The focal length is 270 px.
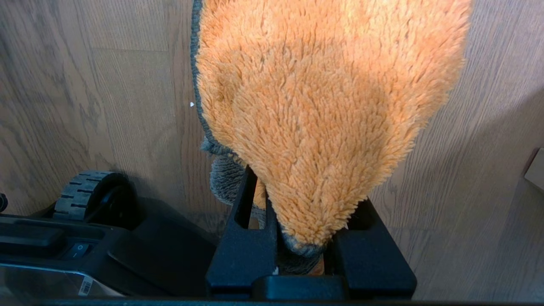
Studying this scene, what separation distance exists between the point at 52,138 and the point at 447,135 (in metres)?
0.686

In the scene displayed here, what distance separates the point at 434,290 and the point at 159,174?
2.030 feet

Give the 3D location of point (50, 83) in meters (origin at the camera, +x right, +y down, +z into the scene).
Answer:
(-0.374, -0.121, 0.458)

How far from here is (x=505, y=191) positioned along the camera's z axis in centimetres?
46.6

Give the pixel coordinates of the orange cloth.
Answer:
[323,106]

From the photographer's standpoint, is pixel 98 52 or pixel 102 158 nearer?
pixel 98 52

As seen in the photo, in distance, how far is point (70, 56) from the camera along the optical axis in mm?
436

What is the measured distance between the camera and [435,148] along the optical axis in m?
0.432

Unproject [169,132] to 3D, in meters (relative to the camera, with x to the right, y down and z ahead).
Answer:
(-0.179, -0.038, 0.478)

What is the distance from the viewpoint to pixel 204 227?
559 millimetres

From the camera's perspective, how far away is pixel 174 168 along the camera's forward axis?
1.667 ft

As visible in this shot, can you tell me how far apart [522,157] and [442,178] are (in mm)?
125

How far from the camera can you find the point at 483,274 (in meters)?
0.553

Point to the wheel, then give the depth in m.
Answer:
[85, 195], 0.428 m

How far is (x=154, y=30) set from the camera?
406mm

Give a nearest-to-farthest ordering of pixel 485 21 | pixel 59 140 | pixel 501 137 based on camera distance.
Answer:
pixel 485 21 → pixel 501 137 → pixel 59 140

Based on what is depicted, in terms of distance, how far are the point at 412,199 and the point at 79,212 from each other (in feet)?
1.790

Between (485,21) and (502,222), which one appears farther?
(502,222)

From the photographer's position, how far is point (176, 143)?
1.593 ft
